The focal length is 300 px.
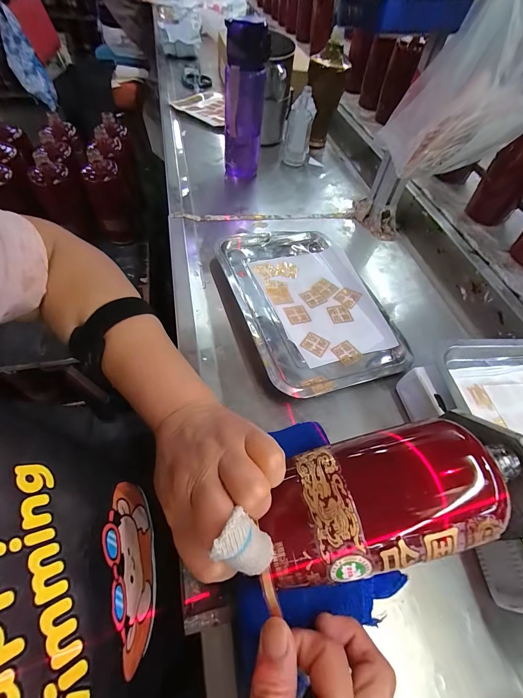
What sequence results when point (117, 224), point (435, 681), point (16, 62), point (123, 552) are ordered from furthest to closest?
point (16, 62) > point (117, 224) > point (435, 681) > point (123, 552)

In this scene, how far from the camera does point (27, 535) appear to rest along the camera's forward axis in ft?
0.527

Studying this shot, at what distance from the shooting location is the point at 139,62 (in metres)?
1.421

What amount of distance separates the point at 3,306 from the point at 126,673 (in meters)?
0.267

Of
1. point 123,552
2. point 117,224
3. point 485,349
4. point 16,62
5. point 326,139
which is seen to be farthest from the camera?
point 16,62

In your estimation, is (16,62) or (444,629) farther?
(16,62)

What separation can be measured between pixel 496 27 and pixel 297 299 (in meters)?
0.337

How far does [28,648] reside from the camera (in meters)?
0.134

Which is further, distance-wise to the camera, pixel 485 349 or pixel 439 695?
pixel 485 349

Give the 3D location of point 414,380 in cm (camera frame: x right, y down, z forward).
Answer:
(17.5, 3.7, 34.6)

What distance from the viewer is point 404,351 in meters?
0.398

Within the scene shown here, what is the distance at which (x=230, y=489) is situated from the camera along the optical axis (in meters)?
0.168

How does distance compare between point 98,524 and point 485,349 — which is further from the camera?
point 485,349

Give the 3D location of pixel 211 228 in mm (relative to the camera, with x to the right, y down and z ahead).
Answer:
(-87, -210, 528)

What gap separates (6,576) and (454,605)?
0.333m

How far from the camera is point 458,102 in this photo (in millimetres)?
346

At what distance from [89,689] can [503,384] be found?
424mm

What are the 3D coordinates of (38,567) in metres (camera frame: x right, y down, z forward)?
(-0.115, 0.113, 0.156)

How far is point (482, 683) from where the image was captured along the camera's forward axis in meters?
0.235

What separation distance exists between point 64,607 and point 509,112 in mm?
577

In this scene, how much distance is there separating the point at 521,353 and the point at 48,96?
1746 millimetres

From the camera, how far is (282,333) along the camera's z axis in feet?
1.342

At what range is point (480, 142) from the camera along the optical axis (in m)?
0.366
